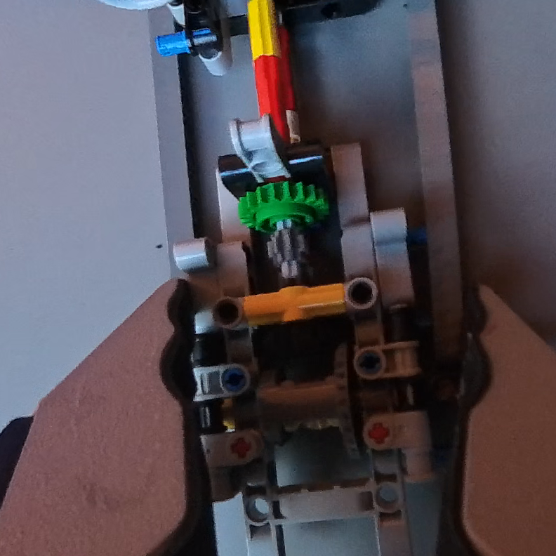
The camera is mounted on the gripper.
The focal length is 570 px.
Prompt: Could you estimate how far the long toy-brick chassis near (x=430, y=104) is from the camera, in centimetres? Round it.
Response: 16cm

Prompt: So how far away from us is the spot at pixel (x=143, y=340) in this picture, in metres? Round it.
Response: 0.11m

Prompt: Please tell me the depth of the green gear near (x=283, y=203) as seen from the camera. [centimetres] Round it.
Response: 13cm

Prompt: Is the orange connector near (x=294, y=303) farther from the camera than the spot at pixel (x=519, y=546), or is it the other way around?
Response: the orange connector near (x=294, y=303)

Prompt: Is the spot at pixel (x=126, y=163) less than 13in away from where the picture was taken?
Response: yes

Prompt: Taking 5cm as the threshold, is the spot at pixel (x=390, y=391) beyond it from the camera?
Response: yes

